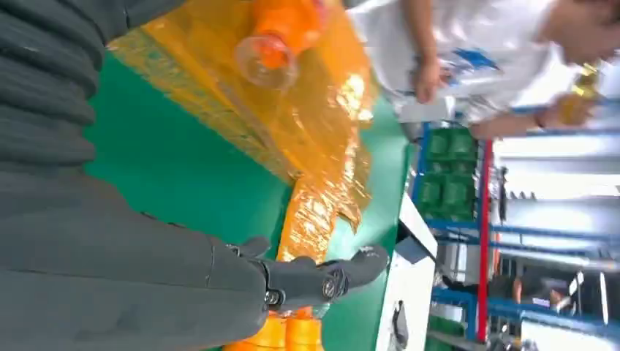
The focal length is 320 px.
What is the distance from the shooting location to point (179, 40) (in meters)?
0.246

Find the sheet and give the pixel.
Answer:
(314, 131)

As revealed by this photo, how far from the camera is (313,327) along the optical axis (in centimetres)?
36.7

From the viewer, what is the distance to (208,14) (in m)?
0.263

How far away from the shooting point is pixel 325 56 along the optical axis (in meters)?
0.416

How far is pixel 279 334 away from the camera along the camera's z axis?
0.315 metres

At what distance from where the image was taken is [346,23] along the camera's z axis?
17.66 inches

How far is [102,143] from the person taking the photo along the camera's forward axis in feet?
0.703

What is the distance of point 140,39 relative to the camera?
222mm
